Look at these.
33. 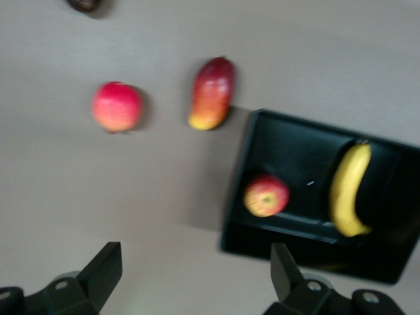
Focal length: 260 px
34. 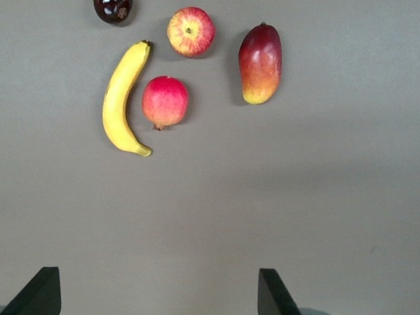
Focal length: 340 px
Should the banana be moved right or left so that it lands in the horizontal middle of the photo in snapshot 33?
left
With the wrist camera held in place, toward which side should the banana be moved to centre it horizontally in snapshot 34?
right
